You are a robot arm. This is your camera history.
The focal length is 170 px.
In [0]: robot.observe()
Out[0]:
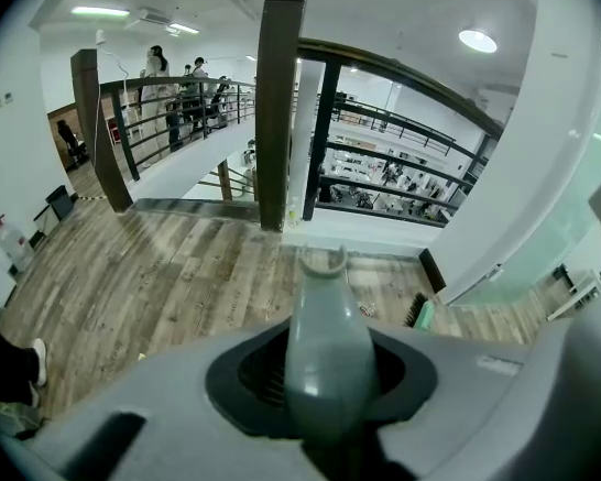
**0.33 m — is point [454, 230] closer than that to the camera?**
no

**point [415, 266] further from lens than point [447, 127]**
no

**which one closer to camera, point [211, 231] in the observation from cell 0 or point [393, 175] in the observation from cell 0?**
Point [211, 231] in the observation from cell 0 is nearer the lens.

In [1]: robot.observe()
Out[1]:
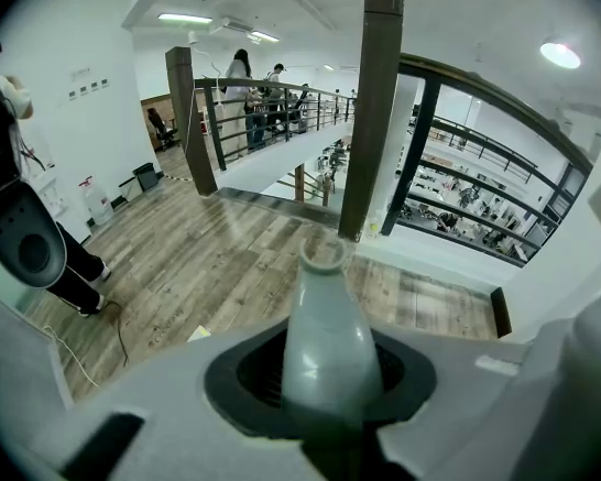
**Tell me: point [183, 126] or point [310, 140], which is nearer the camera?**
Point [183, 126], it seems.

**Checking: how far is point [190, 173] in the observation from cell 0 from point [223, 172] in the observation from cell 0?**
Somewhere around 1.18 m.

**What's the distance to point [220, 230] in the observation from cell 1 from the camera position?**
Point [220, 230] in the observation from cell 1 sits about 1.20 m away.

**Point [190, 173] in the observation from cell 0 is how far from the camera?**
Around 2.02 m.

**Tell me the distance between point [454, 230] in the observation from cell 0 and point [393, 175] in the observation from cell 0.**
I get 5.55 m.

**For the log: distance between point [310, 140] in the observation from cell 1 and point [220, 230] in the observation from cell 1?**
My estimate is 3.03 m.

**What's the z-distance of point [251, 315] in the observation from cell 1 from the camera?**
Estimated at 0.76 m.

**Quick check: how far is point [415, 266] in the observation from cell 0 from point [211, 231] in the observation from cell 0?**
Just about 1.46 m.

